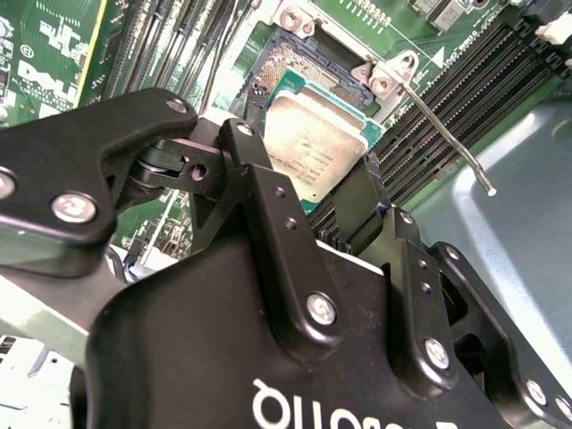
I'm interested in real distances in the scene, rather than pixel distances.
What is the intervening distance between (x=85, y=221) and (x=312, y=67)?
0.117 m

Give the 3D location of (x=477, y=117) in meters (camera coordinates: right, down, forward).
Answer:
(0.089, -0.044, 0.162)

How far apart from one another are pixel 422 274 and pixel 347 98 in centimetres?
9.1

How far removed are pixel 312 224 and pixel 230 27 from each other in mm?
113

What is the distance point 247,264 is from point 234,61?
0.106m

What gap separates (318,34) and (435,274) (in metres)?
0.103

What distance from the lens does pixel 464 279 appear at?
0.115 metres

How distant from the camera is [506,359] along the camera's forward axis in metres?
0.094

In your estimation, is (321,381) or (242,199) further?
(242,199)

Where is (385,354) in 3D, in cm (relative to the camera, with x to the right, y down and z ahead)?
(2.2, 3.1, 7.6)

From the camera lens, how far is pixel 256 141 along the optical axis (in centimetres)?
11.3

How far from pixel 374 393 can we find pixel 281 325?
0.023 metres

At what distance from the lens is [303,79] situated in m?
0.136

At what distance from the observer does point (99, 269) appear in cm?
6.8

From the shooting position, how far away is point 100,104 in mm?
88

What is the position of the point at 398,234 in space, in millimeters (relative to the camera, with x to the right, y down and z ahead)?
(38, 7, 117)

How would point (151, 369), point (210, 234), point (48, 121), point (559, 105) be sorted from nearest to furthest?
1. point (151, 369)
2. point (48, 121)
3. point (210, 234)
4. point (559, 105)

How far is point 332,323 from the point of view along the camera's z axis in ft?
0.218

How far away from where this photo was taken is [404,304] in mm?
84

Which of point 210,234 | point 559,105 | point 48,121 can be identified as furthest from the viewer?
point 559,105

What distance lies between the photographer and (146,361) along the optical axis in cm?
5.1

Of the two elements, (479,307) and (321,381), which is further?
(479,307)

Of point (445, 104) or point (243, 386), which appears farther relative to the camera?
point (445, 104)
